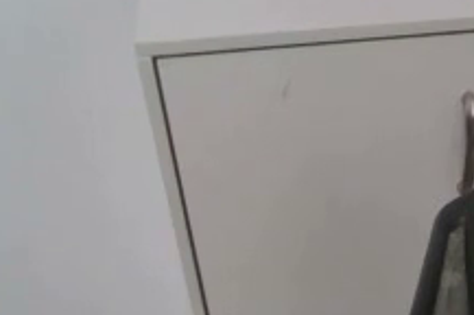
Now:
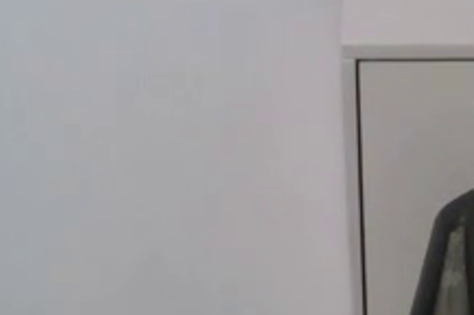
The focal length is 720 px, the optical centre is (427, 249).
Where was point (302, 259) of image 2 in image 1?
[150, 271]
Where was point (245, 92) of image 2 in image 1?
[62, 105]
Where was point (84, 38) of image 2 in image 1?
out of view
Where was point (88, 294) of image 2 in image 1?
out of view
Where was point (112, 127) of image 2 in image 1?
out of view
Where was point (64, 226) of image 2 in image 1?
out of view
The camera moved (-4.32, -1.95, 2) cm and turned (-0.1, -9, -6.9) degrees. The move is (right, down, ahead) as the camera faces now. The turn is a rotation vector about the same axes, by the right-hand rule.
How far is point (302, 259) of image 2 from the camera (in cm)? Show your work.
Match in image 1: (150, 271)
Lens distortion: small
With the camera's turn undone = (150, 271) rotated by (0.1, 9, 6.9) degrees = (273, 243)
Shift in x = 273 - 302 = -29 px
Pixels from centre = 273 - 427 = -154 px
Depth = (focal length * move right - pixels from centre * move ahead) / shift = (720 * (-4.32) - (-154) * 2) / (-29) = (-3110.4 - (-308)) / (-29) = -2802.4 / (-29) = 96.6 cm
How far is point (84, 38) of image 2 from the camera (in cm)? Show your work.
Match in image 1: out of view, so can't triangulate
Depth by eye ≈ 75.0 cm
